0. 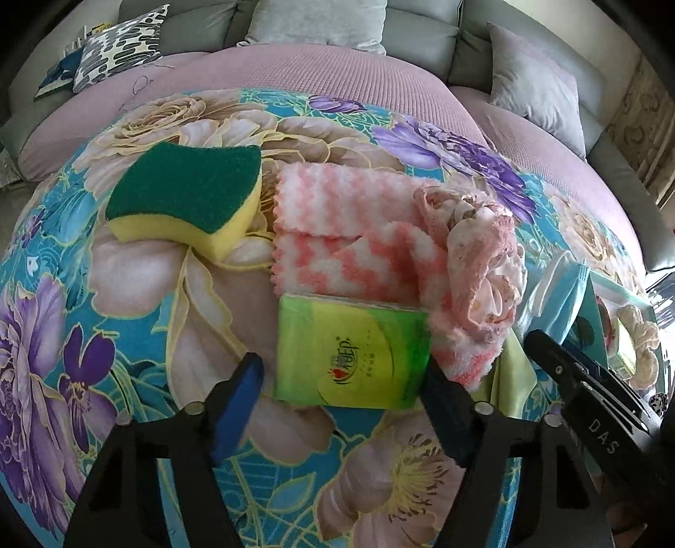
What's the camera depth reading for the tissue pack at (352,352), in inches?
Approximately 3.9 inches.
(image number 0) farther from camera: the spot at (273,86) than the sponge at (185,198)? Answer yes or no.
Yes.
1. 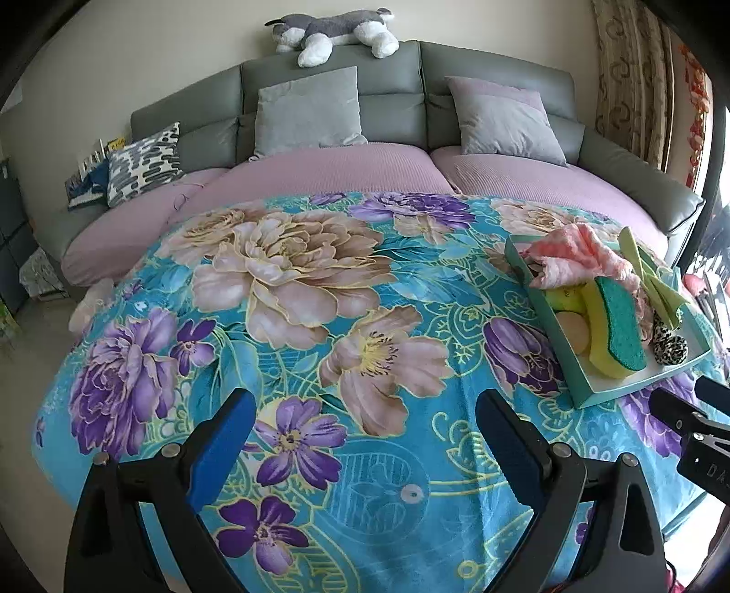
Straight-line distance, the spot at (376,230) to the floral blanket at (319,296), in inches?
Approximately 6.0 inches.
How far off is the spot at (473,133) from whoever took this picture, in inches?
Approximately 28.5 inches.
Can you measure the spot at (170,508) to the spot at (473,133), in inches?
Approximately 39.9 inches.
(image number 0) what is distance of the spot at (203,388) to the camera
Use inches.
Approximately 4.3 inches.
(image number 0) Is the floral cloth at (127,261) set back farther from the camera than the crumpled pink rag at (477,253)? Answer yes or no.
Yes.
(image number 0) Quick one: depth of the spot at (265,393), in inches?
Approximately 4.6 inches.
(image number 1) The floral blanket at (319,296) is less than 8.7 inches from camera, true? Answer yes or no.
No.
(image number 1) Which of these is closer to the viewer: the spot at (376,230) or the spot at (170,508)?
The spot at (170,508).
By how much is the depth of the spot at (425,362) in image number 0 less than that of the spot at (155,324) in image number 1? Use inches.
7.1 inches.
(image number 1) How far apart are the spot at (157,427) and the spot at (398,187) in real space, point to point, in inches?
Approximately 22.3 inches.
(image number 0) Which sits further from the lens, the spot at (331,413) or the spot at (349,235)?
The spot at (349,235).
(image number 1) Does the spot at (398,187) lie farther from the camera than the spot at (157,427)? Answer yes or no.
Yes.
